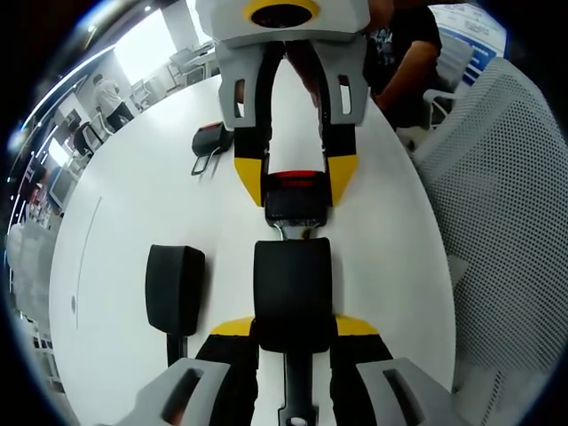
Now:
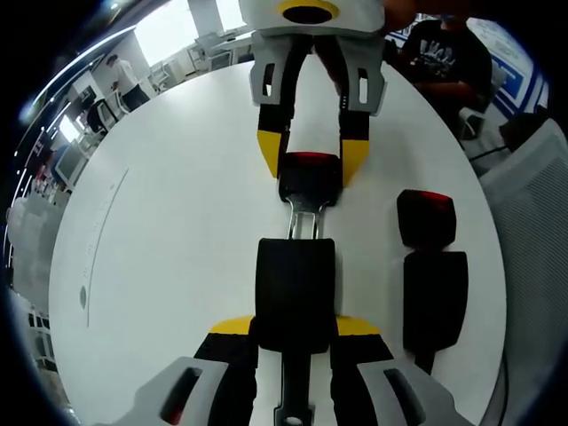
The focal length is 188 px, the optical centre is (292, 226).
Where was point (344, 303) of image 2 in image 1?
[216, 291]
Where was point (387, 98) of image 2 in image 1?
hidden
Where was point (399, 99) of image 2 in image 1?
hidden
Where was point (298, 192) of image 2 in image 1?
moved
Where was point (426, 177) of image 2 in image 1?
hidden
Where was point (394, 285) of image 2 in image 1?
hidden
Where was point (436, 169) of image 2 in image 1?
hidden
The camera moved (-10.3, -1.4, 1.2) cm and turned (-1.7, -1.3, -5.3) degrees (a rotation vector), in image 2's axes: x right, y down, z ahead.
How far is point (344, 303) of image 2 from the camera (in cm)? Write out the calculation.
Match in image 1: (216, 291)
Lens distortion: too large to triangulate
Depth by eye ~ 13.0 cm
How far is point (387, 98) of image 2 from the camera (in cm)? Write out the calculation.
Match in image 1: hidden, so can't triangulate
Depth by eye ~ 23.6 cm
